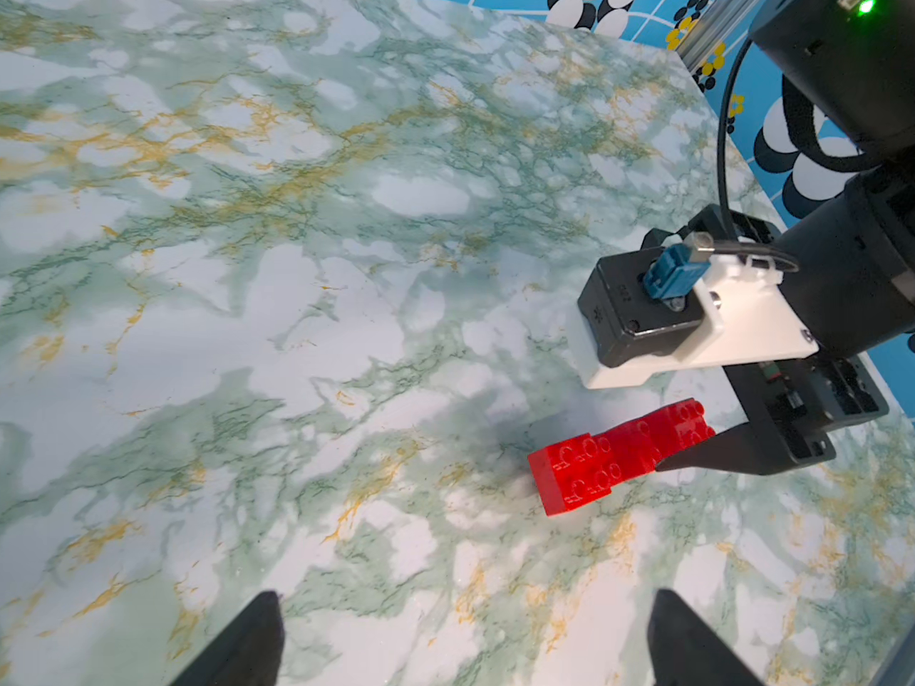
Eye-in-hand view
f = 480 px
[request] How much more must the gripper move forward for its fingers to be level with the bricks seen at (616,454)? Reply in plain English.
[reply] In the pointing direction, the distance still to close between the jaws and the bricks seen at (616,454) is 18.0 cm.
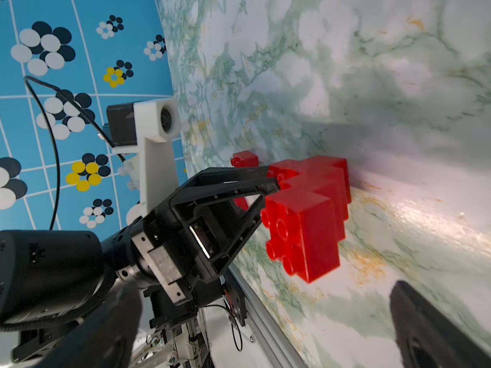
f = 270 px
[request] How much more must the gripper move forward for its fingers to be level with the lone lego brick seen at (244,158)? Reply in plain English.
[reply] In the pointing direction, the distance still to close between the jaws and the lone lego brick seen at (244,158) is 19.7 cm.
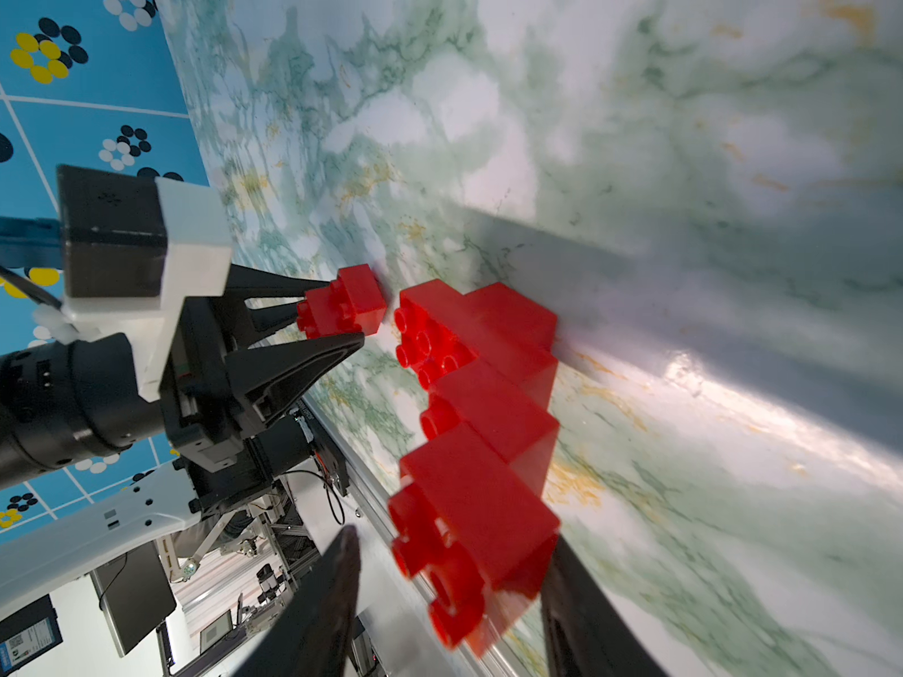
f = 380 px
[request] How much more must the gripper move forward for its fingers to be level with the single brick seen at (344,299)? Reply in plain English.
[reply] In the pointing direction, the distance still to close between the jaws and the single brick seen at (344,299) is 14.6 cm.
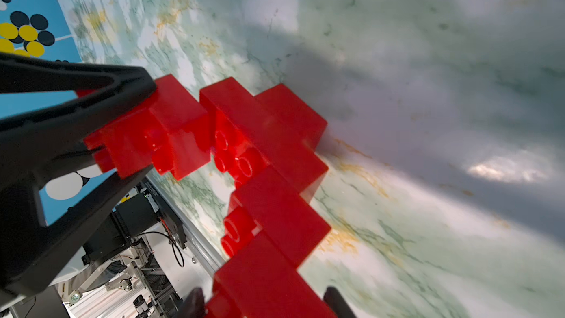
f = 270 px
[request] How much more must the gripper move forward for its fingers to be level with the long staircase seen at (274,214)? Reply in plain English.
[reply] In the pointing direction, the distance still to close between the jaws and the long staircase seen at (274,214) is 0.8 cm.
